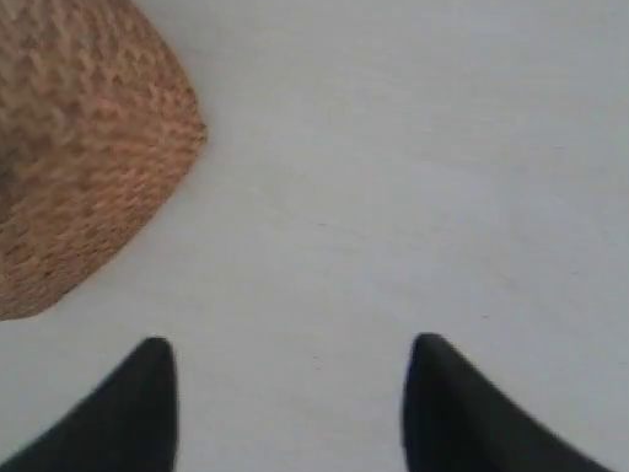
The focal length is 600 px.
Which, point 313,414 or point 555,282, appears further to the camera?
point 313,414

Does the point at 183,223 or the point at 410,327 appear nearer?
the point at 410,327

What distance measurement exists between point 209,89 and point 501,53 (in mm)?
146

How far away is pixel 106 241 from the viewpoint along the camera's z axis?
0.286 meters

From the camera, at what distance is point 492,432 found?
84 millimetres

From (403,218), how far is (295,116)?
2.94 inches

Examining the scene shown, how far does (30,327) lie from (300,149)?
0.193 metres

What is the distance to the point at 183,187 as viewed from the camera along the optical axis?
0.323 m

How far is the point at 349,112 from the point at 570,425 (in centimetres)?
17.1

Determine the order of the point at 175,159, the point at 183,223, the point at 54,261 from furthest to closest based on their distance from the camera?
the point at 183,223, the point at 175,159, the point at 54,261

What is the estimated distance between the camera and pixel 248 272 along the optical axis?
313mm

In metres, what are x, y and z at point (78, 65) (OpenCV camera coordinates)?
(-0.084, -0.060, 0.211)

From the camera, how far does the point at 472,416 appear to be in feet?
0.288

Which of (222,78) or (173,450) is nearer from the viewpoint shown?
(173,450)

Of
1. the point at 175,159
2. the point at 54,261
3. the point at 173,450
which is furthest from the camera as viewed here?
the point at 175,159

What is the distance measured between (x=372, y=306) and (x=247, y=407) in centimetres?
8.6

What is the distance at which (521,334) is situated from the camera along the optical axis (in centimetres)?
27.4

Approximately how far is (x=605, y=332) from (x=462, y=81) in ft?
0.410

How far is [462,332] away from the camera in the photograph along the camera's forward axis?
282mm

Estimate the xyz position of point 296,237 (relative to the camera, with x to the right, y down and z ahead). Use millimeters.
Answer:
(-9, 1, 304)

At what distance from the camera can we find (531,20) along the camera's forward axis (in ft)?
0.886

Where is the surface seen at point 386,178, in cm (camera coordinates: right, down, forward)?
(3.4, -2.7, 29.0)

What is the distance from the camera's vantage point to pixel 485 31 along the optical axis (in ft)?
0.904
